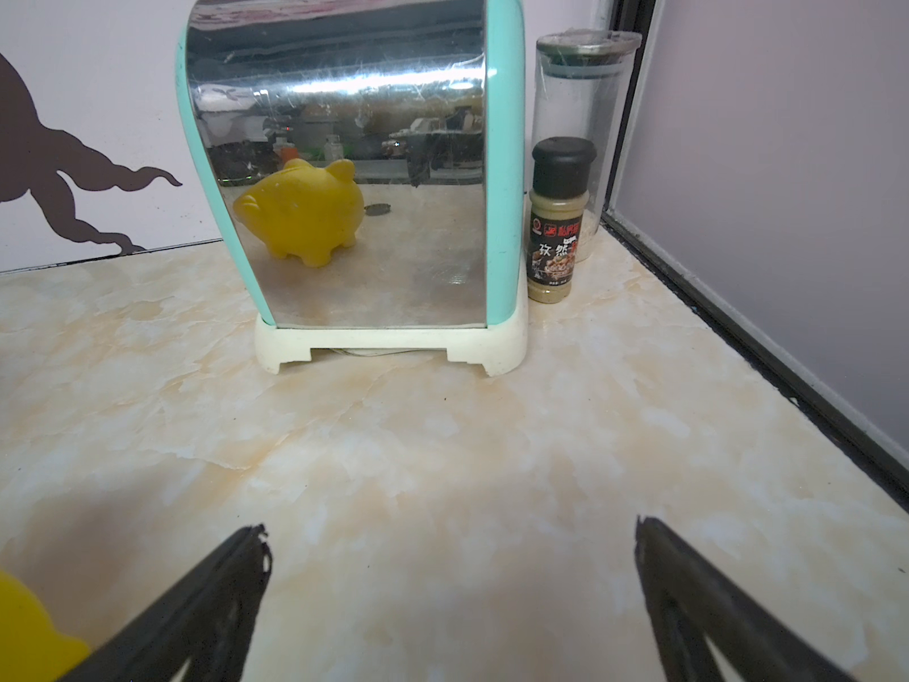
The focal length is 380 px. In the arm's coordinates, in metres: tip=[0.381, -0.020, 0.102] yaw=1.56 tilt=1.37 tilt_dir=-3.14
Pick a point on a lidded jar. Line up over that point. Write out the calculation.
Lidded jar: at (585, 89)
Where the gripper would land: (465, 659)
Offset right in the picture ≈ 0.092 m
Offset up in the picture ≈ 0.256 m
Picture right, in the arm's axes = (cos(yaw), sin(yaw)) = (cos(1.56), sin(1.56)) = (0.011, 1.000)
Picture up, in the arm's axes = (-sin(yaw), cos(yaw)) = (-1.000, 0.011)
Move = offset right × picture right + offset up × picture up = 0.092 × (0.011, 1.000) + 0.256 × (-1.000, 0.011) = (-0.255, 0.095) m
Goal = tip + move = (0.381, -0.020) + (-0.255, 0.095) = (0.126, 0.075) m
Distance to move = √((-0.255)² + 0.095²) = 0.272 m
Lined up before moving (within 0.02 m)? 0.272 ≥ 0.02, so no
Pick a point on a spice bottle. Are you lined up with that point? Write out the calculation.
Spice bottle: at (559, 221)
Where the gripper would land: (465, 659)
Offset right in the picture ≈ 0.073 m
Offset up in the picture ≈ 0.211 m
Picture right, in the arm's axes = (cos(yaw), sin(yaw)) = (cos(1.56), sin(1.56)) = (0.011, 1.000)
Picture up, in the arm's axes = (-sin(yaw), cos(yaw)) = (-1.000, 0.011)
Move = offset right × picture right + offset up × picture up = 0.073 × (0.011, 1.000) + 0.211 × (-1.000, 0.011) = (-0.210, 0.075) m
Goal = tip + move = (0.381, -0.020) + (-0.210, 0.075) = (0.171, 0.055) m
Distance to move = √((-0.210)² + 0.075²) = 0.223 m
Lined up (within 0.02 m)? 0.223 ≥ 0.02, so no
